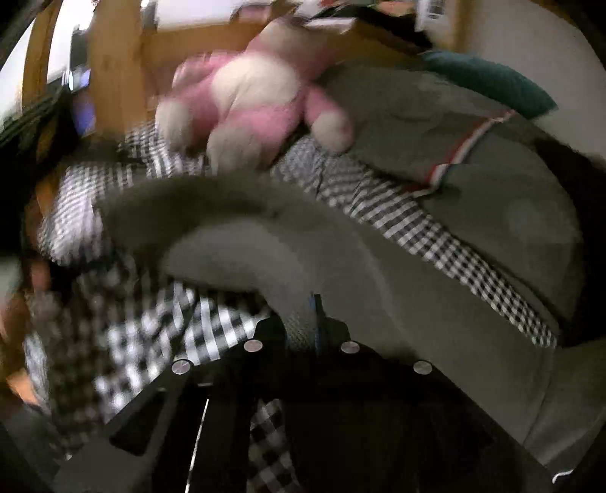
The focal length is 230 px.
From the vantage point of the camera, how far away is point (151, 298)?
0.458 ft

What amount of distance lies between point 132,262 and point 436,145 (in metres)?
0.36

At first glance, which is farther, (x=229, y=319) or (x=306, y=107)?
(x=306, y=107)

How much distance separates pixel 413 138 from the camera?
0.27m

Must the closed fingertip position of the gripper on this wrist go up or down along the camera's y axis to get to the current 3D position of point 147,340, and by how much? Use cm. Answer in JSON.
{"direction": "down", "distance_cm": 2.5}

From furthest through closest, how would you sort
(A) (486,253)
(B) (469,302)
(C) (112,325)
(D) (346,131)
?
1. (D) (346,131)
2. (A) (486,253)
3. (B) (469,302)
4. (C) (112,325)

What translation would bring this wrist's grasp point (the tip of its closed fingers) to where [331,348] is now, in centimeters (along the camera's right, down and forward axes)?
(1.0, 0.1, -4.8)

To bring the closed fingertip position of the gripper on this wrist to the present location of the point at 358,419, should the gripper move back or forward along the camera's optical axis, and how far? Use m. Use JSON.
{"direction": "back", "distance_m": 0.080}

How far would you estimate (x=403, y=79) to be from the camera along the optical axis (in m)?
0.33

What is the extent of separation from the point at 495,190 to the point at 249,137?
30.3cm

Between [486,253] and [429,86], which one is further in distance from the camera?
[429,86]

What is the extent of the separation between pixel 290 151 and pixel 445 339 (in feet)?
0.96

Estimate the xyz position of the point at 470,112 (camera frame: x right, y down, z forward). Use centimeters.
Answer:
(27.3, -21.6, 25.7)

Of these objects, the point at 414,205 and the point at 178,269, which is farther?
the point at 414,205

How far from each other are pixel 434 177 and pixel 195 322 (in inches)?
11.46

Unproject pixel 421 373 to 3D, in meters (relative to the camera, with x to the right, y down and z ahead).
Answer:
(0.040, 0.042, 0.062)

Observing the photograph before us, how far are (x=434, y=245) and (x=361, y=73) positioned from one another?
0.33 m

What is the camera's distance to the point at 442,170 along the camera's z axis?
0.24 meters

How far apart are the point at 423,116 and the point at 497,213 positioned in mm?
175

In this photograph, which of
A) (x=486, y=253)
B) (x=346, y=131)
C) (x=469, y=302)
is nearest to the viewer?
(x=469, y=302)

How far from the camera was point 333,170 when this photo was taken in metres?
0.29

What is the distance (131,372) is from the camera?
0.333 feet

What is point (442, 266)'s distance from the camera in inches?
8.25

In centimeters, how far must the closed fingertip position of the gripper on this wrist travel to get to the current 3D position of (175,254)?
9.5

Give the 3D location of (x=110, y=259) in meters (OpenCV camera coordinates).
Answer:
(-0.148, 0.011, 0.138)

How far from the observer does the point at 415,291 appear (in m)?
0.15

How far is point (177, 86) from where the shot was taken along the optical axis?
11.57 inches
